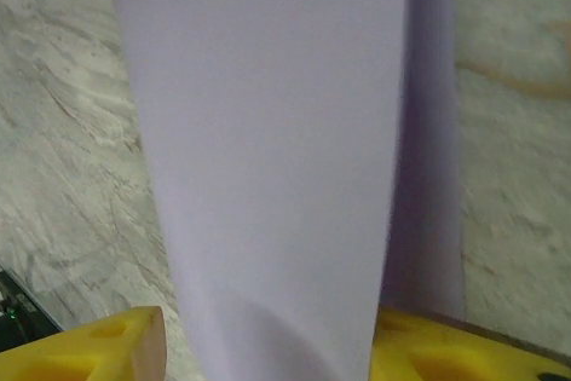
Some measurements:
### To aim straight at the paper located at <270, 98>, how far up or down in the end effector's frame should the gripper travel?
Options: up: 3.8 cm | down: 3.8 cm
up: 3.8 cm

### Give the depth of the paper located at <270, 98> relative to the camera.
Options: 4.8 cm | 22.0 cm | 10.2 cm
10.2 cm

